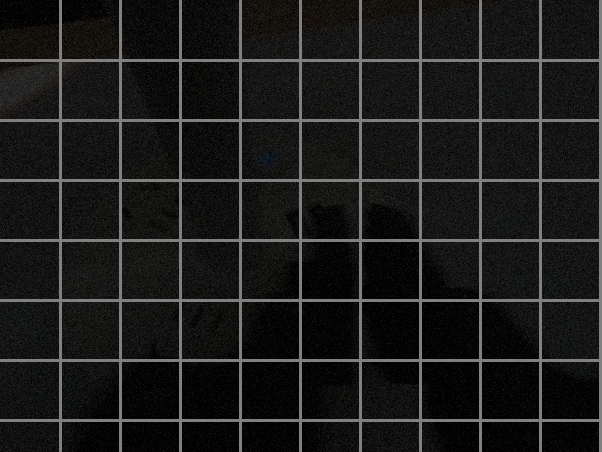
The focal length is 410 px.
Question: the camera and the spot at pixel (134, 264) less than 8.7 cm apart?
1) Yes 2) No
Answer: 2

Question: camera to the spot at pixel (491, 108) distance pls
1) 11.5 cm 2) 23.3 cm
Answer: 2

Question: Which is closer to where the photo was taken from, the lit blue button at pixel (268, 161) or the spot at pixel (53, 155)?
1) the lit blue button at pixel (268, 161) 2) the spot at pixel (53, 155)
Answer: 1

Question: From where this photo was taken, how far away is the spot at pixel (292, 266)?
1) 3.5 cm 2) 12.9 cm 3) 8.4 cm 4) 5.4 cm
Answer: 3

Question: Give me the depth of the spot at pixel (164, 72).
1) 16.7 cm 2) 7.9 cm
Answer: 2

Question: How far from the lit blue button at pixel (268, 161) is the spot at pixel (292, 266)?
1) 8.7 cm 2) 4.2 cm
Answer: 1

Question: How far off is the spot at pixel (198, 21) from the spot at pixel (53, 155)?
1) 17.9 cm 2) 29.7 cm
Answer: 1

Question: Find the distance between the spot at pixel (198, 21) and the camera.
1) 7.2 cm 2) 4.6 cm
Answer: 1

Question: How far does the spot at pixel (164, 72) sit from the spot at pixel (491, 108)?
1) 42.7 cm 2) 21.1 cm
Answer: 2

